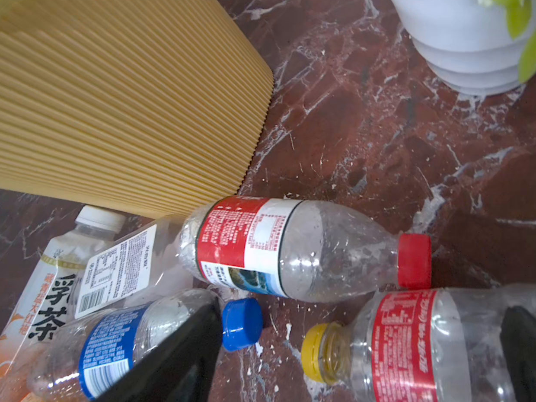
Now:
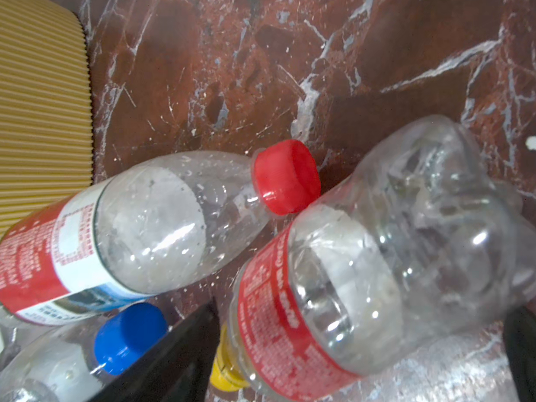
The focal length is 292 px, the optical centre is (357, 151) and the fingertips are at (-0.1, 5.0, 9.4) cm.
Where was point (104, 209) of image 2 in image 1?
[292, 224]
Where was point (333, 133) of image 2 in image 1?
[448, 235]
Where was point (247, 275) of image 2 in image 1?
[385, 309]
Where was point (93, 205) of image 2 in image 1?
[285, 218]
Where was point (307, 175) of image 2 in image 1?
[431, 262]
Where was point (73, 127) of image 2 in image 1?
[245, 146]
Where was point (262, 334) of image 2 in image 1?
[391, 359]
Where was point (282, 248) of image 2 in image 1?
[427, 310]
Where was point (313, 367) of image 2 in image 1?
out of view
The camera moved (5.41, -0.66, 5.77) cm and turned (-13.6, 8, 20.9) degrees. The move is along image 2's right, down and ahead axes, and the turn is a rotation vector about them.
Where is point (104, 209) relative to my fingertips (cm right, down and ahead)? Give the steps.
In image 1: (292, 224)
Lens distortion: small
Corrected for the turn = (292, 224) rotated by (13.6, -8, -20.9) degrees = (270, 181)
Shift in x = 270 - 104 = 166 px
Pixels from centre = 270 - 357 = -87 px
Depth = (focal length * move right - pixels from centre * move ahead) / shift = (292 * 5.41 - (-87) * 5.77) / 166 = (1579.72 - (-501.99)) / 166 = 2081.71 / 166 = 12.5 cm
Right of the camera ~ -10.8 cm
Down from the camera ~ 2.3 cm
Offset = (right, down, depth) - fingertips = (-10.8, 2.3, 12.5) - (-0.1, 5.0, 9.4) = (-10.7, -2.7, 3.1) cm
Is that point where the fingertips would close? no
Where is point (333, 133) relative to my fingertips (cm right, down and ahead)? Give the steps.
In image 1: (448, 235)
Lens distortion: small
Corrected for the turn = (448, 235) rotated by (13.6, -8, -20.9) degrees = (414, 135)
Shift in x = 414 - 333 = 81 px
Pixels from centre = 414 - 357 = 57 px
Depth = (focal length * move right - pixels from centre * move ahead) / shift = (292 * 5.41 - 57 * 5.77) / 81 = (1579.72 - 328.89) / 81 = 1250.83 / 81 = 15.4 cm
Right of the camera = (x - centre x) * depth / focal length = (333 - 357) * 15.4 / 292 = -1.3 cm
Down from the camera = (y - centre y) * depth / focal length = (133 - 151) * 15.4 / 292 = -0.9 cm
Offset = (right, down, depth) - fingertips = (-1.3, -0.9, 15.4) - (-0.1, 5.0, 9.4) = (-1.2, -5.9, 6.0) cm
Is that point where the fingertips would close? no
